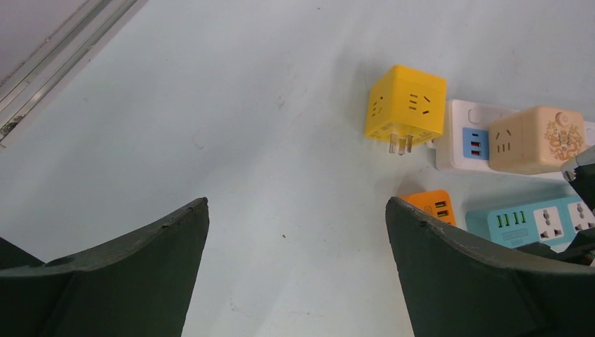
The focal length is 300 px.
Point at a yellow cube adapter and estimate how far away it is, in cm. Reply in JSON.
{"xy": [407, 105], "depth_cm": 28.1}
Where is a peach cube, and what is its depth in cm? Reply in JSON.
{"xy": [537, 140], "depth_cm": 27.2}
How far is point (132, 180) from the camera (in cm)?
27.5
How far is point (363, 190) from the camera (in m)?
0.320
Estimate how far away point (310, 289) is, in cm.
29.2
